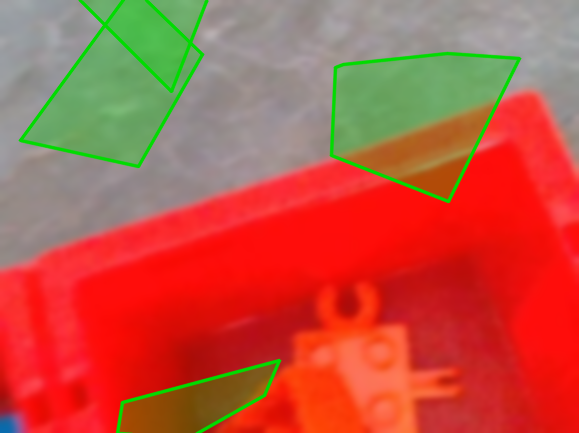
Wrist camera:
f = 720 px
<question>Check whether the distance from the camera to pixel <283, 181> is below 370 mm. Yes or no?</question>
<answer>Yes.</answer>
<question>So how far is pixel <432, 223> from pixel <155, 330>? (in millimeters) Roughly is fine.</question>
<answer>The distance separating pixel <432, 223> and pixel <155, 330> is roughly 83 mm.</answer>
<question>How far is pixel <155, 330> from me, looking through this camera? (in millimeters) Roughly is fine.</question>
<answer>Pixel <155, 330> lies at roughly 204 mm from the camera.</answer>
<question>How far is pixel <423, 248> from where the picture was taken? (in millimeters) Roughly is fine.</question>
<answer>The camera sees pixel <423, 248> at a depth of 206 mm.</answer>
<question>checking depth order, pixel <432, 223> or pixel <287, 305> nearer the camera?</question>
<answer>Depth-wise, of pixel <432, 223> and pixel <287, 305>, the nearer is pixel <432, 223>.</answer>
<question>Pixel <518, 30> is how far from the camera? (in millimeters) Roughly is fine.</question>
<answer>From where the picture was taken, pixel <518, 30> is about 252 mm away.</answer>
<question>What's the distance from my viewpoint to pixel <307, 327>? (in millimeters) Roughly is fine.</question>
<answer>From where the picture was taken, pixel <307, 327> is about 224 mm away.</answer>
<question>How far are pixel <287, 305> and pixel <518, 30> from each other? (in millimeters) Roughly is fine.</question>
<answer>The direct distance between pixel <287, 305> and pixel <518, 30> works out to 123 mm.</answer>
